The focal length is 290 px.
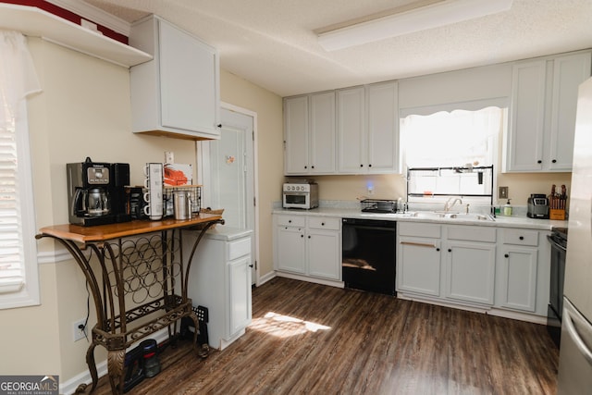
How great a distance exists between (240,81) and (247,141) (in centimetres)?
68

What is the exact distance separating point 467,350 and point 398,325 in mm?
580

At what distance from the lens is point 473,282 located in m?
2.94

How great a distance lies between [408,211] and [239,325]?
247 centimetres

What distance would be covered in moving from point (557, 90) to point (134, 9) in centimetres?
373

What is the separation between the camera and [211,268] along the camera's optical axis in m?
2.40

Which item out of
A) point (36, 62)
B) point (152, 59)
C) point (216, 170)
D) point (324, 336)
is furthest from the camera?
point (216, 170)

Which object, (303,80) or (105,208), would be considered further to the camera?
(303,80)

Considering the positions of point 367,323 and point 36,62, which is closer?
point 36,62

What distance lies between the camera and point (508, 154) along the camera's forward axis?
3.04 meters

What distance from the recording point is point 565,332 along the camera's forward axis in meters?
1.53

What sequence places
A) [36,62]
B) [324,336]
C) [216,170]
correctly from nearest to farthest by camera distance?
[36,62] → [324,336] → [216,170]

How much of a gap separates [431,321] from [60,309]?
2992 mm

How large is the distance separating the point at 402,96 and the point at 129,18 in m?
2.85

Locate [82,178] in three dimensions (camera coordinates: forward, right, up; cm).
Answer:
(181, -132, 11)

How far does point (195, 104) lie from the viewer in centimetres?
242

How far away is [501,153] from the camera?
3242 millimetres

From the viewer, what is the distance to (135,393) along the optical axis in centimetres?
188

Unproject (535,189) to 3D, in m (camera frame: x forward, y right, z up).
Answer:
(3.15, 2.58, 0.09)

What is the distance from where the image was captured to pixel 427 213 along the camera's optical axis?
11.6 feet

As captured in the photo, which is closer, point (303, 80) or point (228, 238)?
point (228, 238)

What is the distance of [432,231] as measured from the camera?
3084 millimetres

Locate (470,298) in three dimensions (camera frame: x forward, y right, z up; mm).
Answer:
(2951, 1762, -1019)
